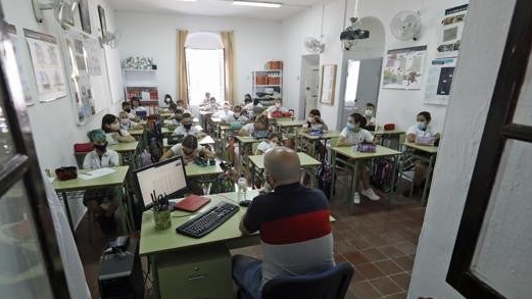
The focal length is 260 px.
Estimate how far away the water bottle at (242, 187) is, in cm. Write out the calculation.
Opposite edges: (241, 176), (242, 201)
Real size ~ 21.1 cm
Size in the image = sqrt((242 - 241)**2 + (201 - 176)**2) = 25 px
Depth = focal length * real size / size in the image = 260 * 21.1 / 25 = 219.4 cm
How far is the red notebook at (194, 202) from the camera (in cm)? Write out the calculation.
Opposite edges: (174, 207), (210, 200)
Real size ~ 29.3 cm
Size in the image = sqrt((210 - 174)**2 + (207 - 200)**2) = 37 px
Depth = focal length * real size / size in the image = 260 * 29.3 / 37 = 205.9 cm
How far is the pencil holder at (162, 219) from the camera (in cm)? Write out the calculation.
Opposite edges: (162, 210), (162, 230)
Real size ~ 13.3 cm
Size in the image = 230 - 210 = 20 px
Depth = focal length * real size / size in the image = 260 * 13.3 / 20 = 172.9 cm
